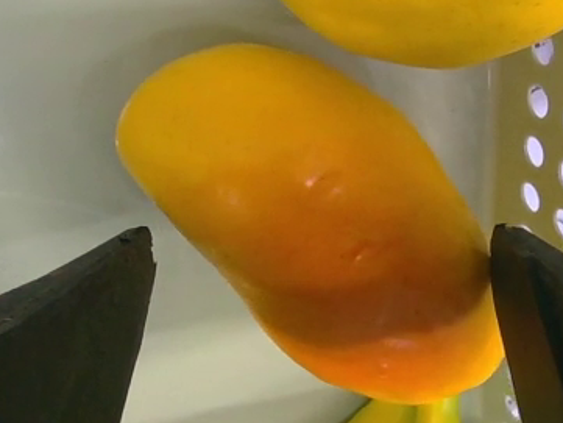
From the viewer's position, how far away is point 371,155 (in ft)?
0.396

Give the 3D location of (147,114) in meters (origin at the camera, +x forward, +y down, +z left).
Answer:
(0.128, -0.020, 0.027)

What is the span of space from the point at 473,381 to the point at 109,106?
0.359ft

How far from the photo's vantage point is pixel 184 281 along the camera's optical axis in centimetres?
18.5

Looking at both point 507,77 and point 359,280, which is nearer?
point 359,280

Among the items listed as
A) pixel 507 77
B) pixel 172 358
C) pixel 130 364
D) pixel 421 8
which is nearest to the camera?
pixel 421 8

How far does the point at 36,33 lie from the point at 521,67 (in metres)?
0.121

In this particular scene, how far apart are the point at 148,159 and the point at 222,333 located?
85 millimetres

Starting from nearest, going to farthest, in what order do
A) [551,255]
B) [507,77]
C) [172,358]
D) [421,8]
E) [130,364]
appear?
[421,8]
[551,255]
[130,364]
[507,77]
[172,358]

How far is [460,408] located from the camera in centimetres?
24.2

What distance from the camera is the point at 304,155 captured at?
0.383ft

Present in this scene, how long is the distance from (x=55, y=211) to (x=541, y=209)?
5.18 inches

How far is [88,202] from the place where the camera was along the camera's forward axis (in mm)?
166

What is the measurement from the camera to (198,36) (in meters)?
0.149

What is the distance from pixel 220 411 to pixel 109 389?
3.69 inches

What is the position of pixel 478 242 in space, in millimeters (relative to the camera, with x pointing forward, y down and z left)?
(135, 7, -44)

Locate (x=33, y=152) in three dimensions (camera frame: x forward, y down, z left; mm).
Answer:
(156, -15, 61)

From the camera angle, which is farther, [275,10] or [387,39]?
[275,10]

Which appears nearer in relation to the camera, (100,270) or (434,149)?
(100,270)

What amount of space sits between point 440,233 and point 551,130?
0.052 m

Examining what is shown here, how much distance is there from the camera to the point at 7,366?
0.090 meters

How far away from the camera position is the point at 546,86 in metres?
0.148

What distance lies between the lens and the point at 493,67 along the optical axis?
16.8 cm
